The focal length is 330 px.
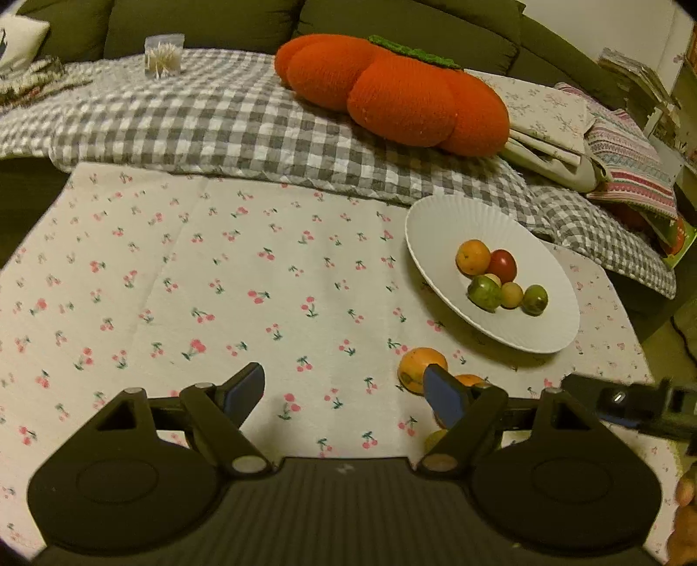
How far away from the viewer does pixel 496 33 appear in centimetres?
59.5

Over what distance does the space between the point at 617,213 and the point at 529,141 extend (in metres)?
0.302

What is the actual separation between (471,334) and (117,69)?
84.4cm

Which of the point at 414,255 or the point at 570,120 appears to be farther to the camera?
the point at 570,120

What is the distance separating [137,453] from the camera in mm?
56

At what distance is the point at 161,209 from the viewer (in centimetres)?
28.3

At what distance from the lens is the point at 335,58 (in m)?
0.307

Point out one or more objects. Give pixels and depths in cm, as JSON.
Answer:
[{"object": "grey checked blanket", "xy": [218, 122], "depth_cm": 31.9}, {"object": "orange pumpkin cushion", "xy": [392, 91], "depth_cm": 30.4}, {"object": "white ribbed plate", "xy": [435, 230], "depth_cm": 32.4}]

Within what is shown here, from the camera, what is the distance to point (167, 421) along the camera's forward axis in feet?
0.263

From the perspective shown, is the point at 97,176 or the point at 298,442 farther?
the point at 97,176

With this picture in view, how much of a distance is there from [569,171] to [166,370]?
0.696 meters

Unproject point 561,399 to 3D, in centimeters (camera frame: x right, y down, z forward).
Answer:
(6.5, 3.2, 7.7)

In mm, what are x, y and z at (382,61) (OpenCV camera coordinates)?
(46, -277, 315)

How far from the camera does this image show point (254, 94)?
1.168ft

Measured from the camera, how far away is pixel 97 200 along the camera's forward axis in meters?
0.272

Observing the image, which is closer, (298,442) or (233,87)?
(298,442)

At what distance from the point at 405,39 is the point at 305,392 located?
0.838 m

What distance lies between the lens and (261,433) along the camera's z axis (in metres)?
0.182
